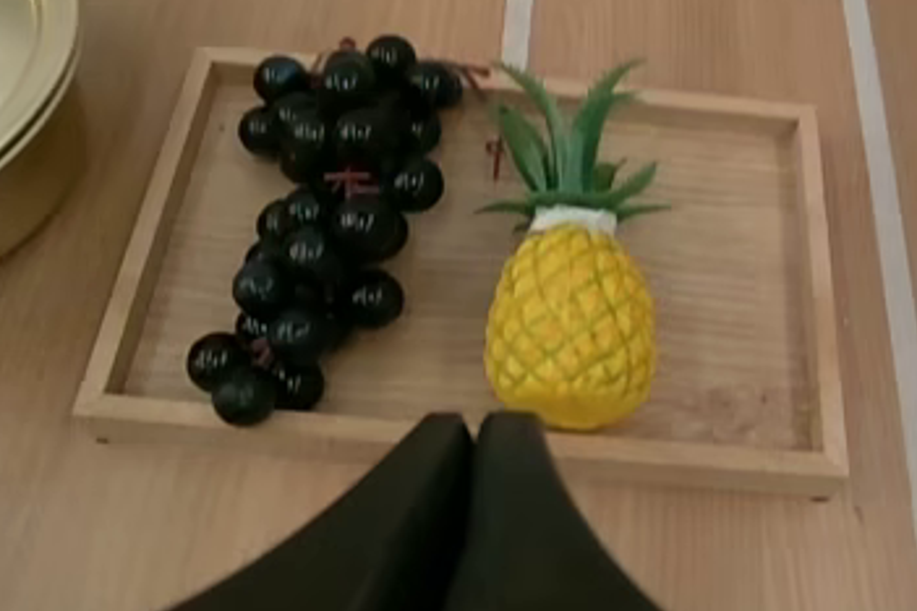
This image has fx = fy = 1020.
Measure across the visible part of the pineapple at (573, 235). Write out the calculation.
True size ≈ 10.7 cm
Edges: (572, 122), (576, 430)
Apparent size = √((576 − 572)² + (430 − 122)²) = 308 px
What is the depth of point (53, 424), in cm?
35.4
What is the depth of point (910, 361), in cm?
39.8
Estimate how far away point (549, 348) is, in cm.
31.9
